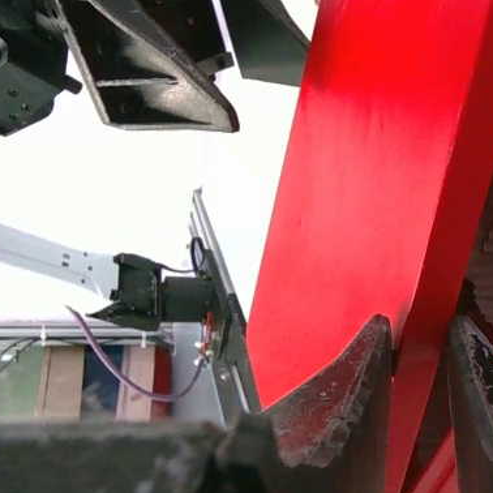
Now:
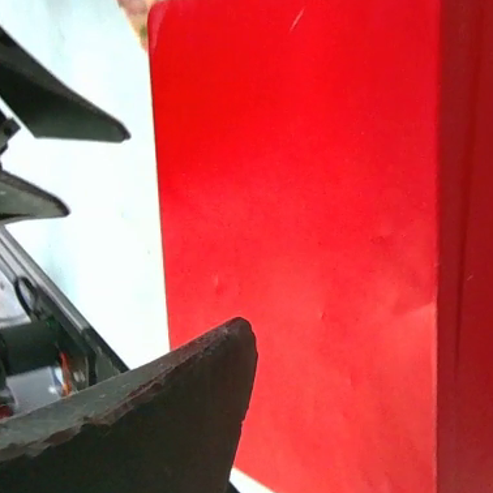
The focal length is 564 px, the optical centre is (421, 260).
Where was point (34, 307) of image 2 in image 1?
[201, 266]
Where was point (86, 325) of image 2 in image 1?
[232, 291]
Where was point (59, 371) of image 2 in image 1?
[204, 328]
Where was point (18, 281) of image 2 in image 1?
[195, 240]
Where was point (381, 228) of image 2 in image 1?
hidden
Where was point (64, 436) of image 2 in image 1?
on the gripper
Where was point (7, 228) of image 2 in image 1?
[203, 199]
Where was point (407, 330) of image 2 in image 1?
hidden
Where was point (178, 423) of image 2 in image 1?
on the gripper
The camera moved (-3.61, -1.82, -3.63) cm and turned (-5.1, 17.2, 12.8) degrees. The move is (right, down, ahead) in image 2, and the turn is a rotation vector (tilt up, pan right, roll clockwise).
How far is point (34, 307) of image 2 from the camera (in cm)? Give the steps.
Same point in image 1: (201, 266)
Lens distortion: too large to triangulate
Depth ≈ 73.6 cm
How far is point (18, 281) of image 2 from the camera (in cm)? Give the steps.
Same point in image 1: (195, 240)
Lens distortion: too large to triangulate
Depth ≈ 76.7 cm
